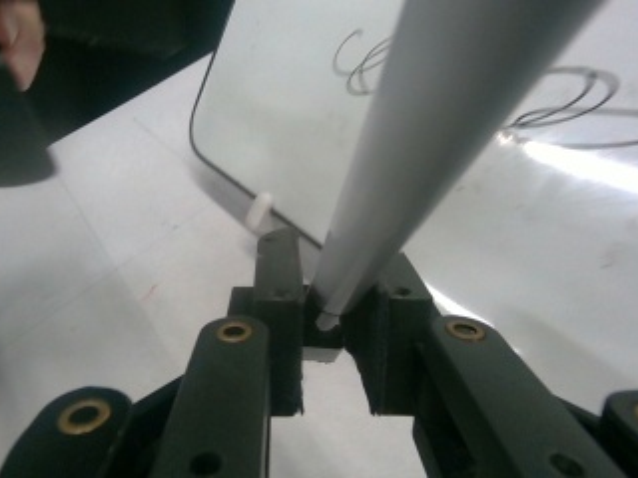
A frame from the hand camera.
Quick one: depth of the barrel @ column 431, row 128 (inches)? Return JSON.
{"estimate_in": 1.7}

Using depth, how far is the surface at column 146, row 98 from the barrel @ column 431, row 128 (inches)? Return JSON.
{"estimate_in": 19.4}

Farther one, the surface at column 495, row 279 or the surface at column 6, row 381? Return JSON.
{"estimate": "surface at column 6, row 381"}

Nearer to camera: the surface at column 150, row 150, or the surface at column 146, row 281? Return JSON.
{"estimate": "surface at column 146, row 281"}

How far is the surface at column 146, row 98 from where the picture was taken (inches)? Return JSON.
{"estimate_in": 18.4}

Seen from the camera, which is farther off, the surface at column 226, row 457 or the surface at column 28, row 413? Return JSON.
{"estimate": "surface at column 28, row 413"}

